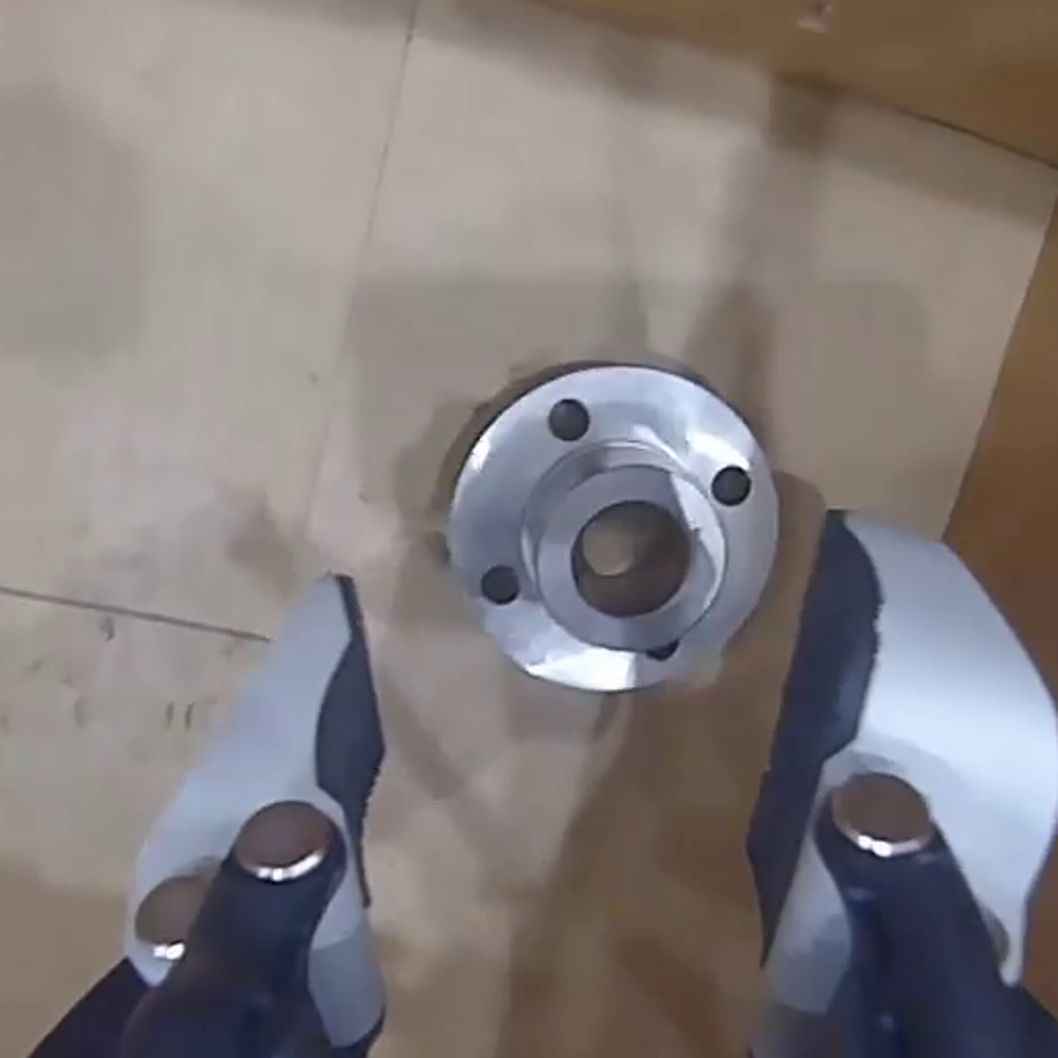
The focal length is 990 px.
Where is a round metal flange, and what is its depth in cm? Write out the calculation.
Position in the image: (614, 499)
Edge pixels: (447, 527), (777, 527)
Size in the image = 777 - 447 = 330 px
True size ≈ 5.3 cm
Depth = focal length * true size / size in the image = 990 * 5.3 / 330 = 15.9 cm
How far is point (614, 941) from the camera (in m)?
0.20
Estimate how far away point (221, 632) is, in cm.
17.2
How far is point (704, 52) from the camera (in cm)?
15.3
